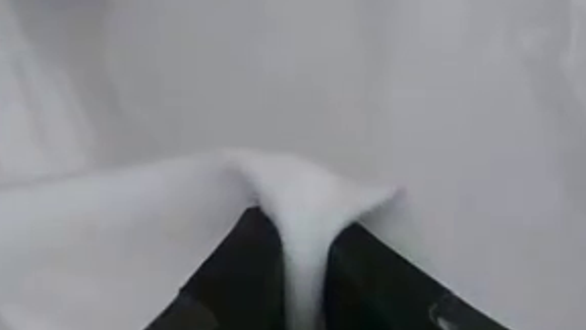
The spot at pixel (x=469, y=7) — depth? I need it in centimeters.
47.0
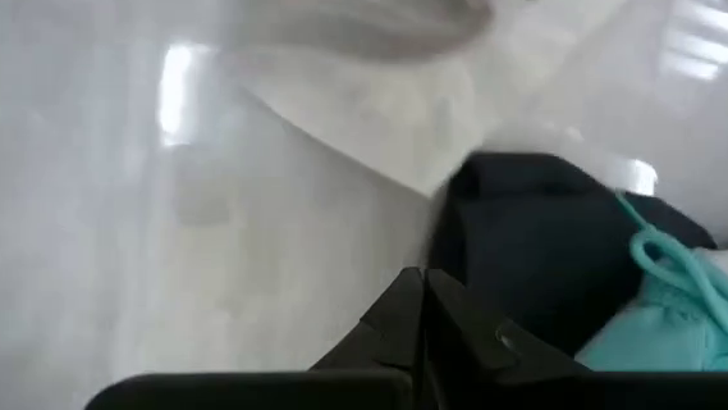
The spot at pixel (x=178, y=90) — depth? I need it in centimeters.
17.4
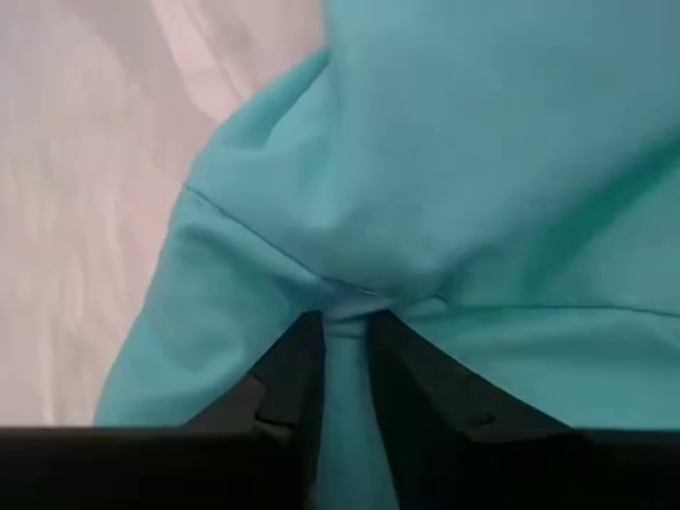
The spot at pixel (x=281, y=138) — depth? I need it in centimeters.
11.2
